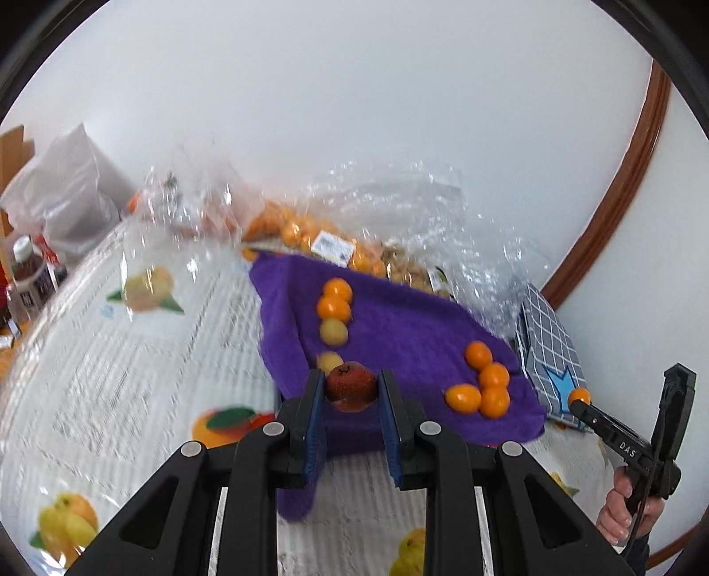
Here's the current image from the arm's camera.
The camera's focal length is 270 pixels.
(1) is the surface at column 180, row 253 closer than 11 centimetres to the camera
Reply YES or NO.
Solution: NO
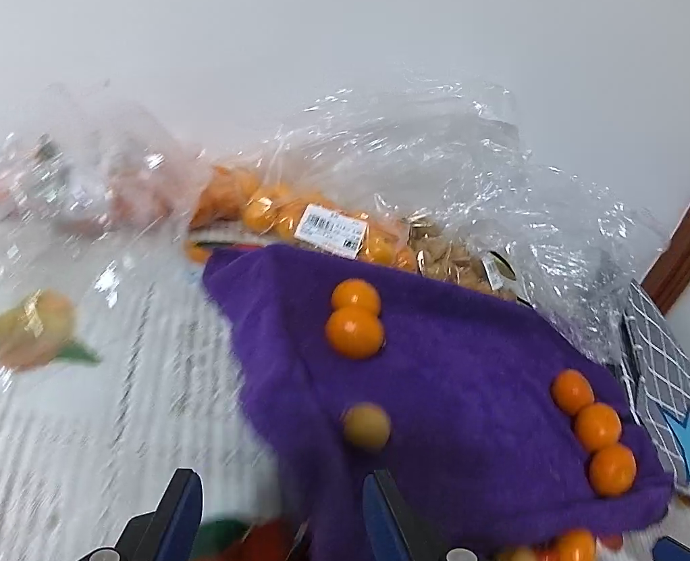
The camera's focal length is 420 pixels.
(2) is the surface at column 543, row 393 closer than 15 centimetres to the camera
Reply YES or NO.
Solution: NO
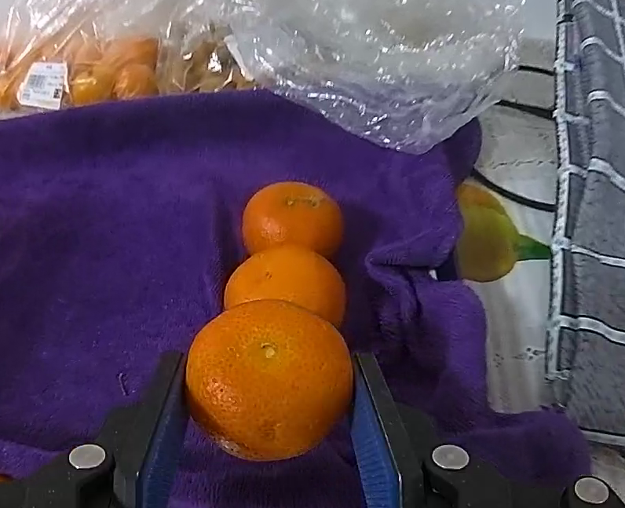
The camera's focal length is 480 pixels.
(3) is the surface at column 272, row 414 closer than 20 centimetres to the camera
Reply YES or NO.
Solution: YES
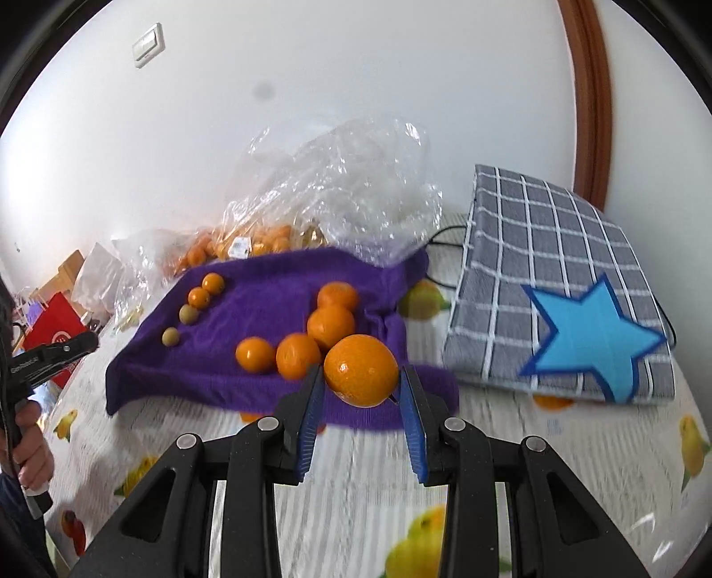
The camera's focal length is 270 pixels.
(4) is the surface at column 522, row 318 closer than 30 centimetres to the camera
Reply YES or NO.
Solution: YES
